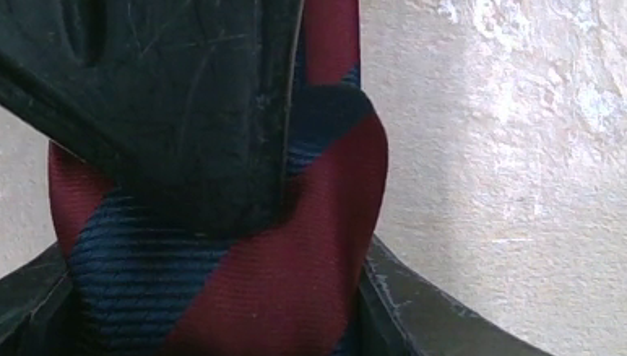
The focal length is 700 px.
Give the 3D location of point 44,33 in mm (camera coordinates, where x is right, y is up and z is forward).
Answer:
(-30, 16, 75)

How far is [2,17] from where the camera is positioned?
73 mm

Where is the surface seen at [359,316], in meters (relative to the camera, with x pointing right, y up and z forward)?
(0.006, -0.020, 0.104)

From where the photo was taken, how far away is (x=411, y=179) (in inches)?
6.25

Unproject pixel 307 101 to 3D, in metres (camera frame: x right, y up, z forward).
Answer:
(-0.001, 0.013, 0.118)

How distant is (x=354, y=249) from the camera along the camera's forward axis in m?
0.113

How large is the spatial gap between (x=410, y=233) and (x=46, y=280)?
8.4 cm

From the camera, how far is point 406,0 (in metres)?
0.159

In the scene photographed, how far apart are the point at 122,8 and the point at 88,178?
3.6 cm

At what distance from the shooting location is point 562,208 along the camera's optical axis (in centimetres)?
16.1

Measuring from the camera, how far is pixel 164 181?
3.51 inches

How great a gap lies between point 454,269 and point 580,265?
28 millimetres

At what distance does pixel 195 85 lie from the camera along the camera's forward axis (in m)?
0.082

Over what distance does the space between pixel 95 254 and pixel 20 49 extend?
0.034 metres

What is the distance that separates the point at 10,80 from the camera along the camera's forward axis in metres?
0.077

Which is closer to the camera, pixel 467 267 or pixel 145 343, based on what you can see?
pixel 145 343

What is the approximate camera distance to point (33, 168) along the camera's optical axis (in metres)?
0.152

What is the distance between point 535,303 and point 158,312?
9.5 cm

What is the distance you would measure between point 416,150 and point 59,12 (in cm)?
10.0

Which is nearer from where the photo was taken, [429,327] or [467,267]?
[429,327]

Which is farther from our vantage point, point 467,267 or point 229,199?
point 467,267
